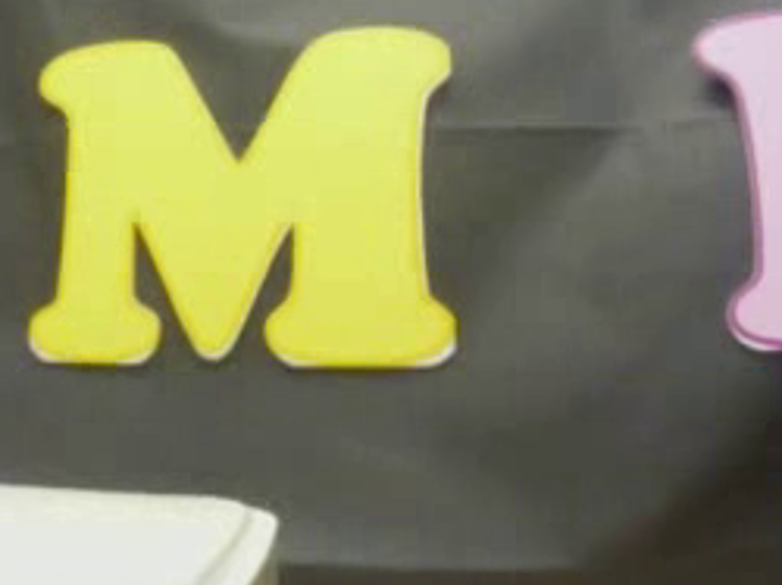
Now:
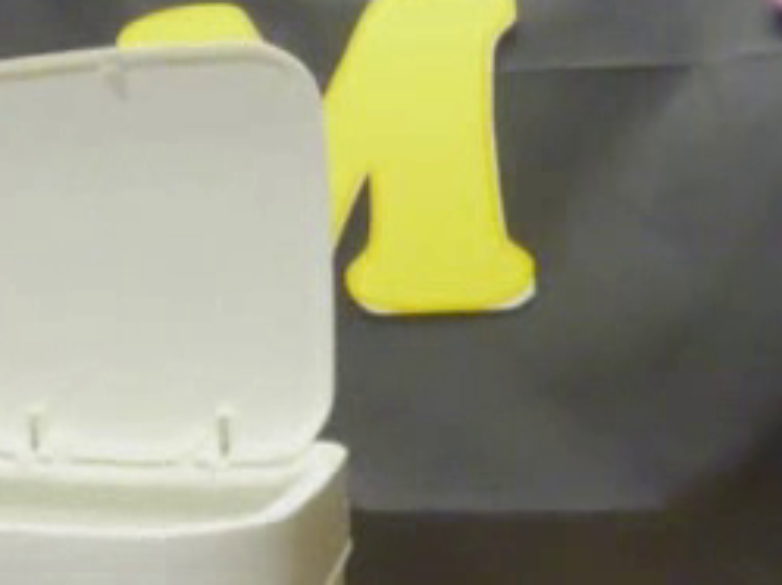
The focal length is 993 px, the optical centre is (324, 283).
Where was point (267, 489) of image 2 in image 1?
[197, 557]
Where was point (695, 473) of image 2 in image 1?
[607, 534]
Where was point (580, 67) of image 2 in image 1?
[510, 126]
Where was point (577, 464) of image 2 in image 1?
[488, 522]
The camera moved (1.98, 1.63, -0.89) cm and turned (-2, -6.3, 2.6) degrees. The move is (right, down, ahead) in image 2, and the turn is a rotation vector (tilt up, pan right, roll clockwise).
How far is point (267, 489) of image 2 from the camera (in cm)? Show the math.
In image 1: (197, 557)
Lens distortion: too large to triangulate
Estimated depth ≈ 39.7 cm
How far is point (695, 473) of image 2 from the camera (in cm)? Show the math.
In image 1: (607, 534)
Lens distortion: too large to triangulate
Estimated depth ≈ 67.1 cm
